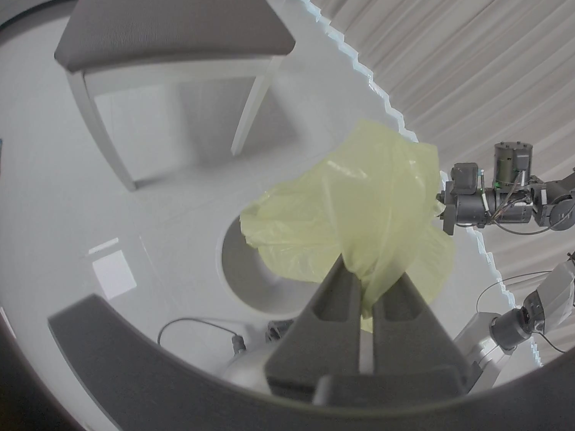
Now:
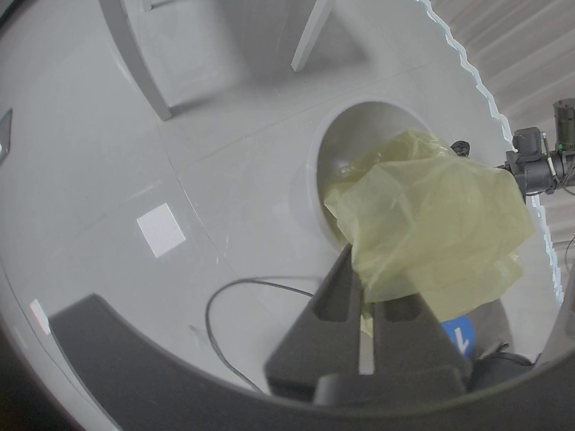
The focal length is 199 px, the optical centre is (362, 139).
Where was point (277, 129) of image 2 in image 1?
[216, 204]
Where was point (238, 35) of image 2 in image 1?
[190, 120]
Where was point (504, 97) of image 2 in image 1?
[440, 157]
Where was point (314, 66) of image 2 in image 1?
[250, 149]
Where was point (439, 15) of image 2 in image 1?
[379, 85]
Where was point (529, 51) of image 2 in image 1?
[460, 114]
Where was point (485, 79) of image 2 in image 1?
[422, 142]
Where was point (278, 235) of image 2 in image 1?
[213, 287]
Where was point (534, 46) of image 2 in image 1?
[464, 110]
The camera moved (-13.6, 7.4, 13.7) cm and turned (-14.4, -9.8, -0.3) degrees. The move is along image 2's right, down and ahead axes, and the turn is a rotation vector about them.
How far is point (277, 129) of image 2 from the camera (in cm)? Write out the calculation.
Same point in image 1: (216, 204)
Lens distortion: too large to triangulate
Estimated depth: about 42.3 cm
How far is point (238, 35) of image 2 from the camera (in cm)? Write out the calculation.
Same point in image 1: (190, 120)
Lens distortion: too large to triangulate
Estimated depth: about 43.9 cm
